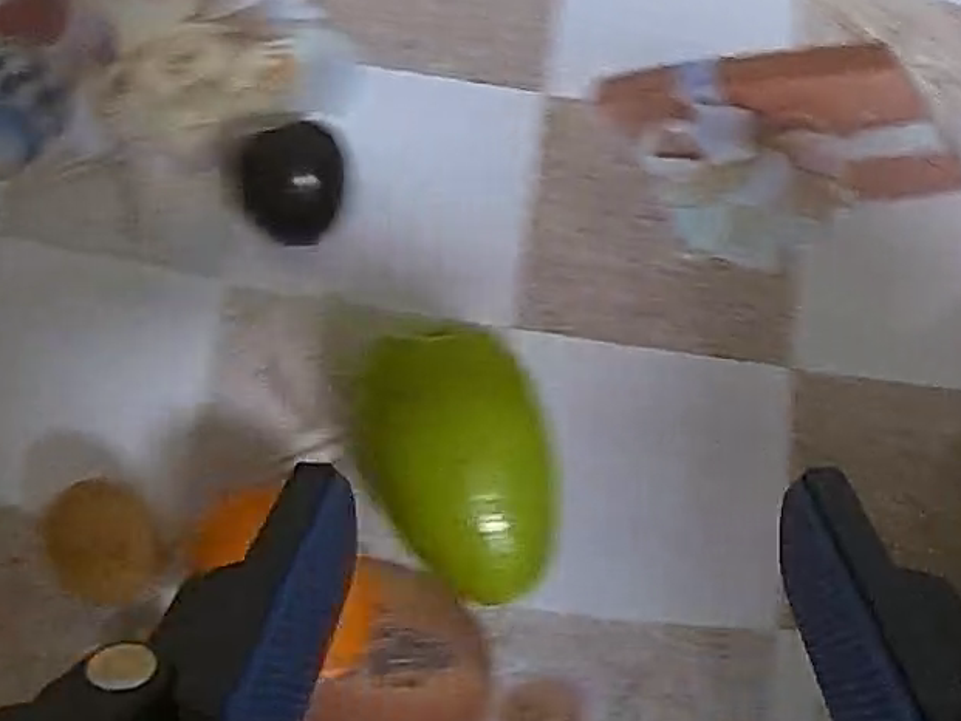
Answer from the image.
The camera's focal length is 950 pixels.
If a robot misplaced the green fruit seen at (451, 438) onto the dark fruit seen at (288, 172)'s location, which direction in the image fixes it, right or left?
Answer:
Right.
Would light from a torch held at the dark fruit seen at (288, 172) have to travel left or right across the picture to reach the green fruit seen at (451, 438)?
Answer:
Right.
